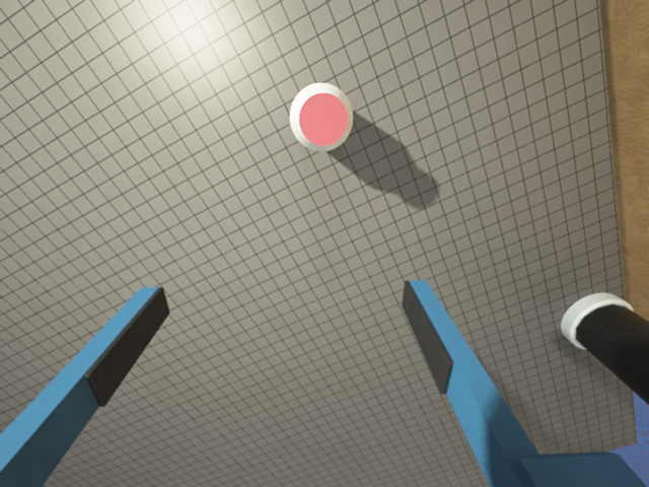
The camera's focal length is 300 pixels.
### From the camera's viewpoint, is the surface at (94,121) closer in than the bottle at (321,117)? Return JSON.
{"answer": false}

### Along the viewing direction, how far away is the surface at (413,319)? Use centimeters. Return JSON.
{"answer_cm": 9}

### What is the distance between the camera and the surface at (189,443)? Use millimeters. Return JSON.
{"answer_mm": 532}

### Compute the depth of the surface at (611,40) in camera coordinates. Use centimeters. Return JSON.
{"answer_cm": 51}

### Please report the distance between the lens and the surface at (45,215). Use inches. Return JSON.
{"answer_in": 14}

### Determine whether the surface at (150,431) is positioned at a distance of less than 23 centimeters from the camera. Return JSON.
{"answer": false}

